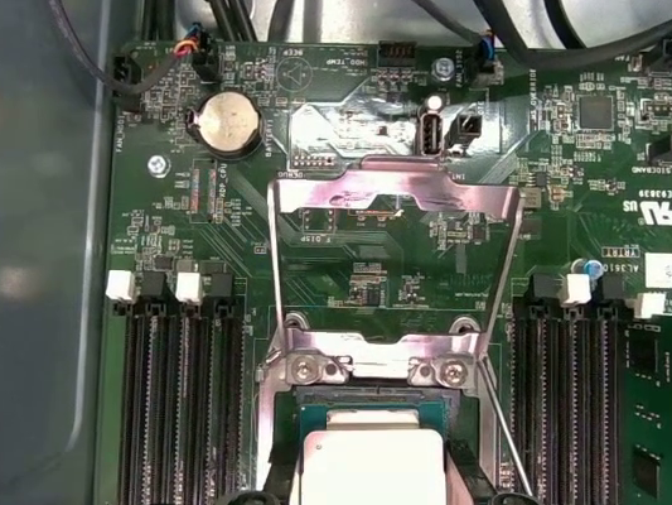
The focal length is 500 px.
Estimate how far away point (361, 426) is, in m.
0.153
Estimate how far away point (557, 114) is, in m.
0.168
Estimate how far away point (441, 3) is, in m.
0.185
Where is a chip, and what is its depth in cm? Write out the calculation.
Position in the image: (594, 107)
Endpoints: (579, 112), (612, 112)
Size in the image = 612 − 579 = 33 px
True size ≈ 1.1 cm
Distance from the camera = focal length × true size ÷ size in the image = 500 × 1.1 ÷ 33 = 16.7 cm
